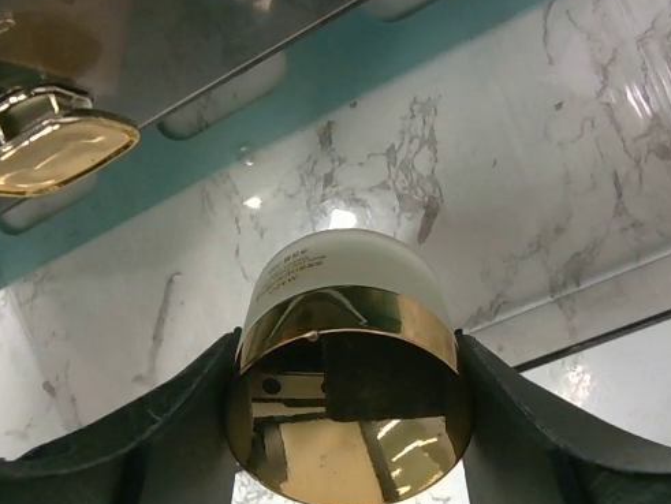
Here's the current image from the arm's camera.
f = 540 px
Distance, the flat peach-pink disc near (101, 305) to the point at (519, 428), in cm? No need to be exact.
not visible
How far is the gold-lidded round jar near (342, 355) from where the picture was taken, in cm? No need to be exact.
approx. 11 centimetres
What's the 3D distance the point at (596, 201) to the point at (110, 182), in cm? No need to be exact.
approx. 22 centimetres
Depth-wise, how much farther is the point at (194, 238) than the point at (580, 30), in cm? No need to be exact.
approx. 5 centimetres
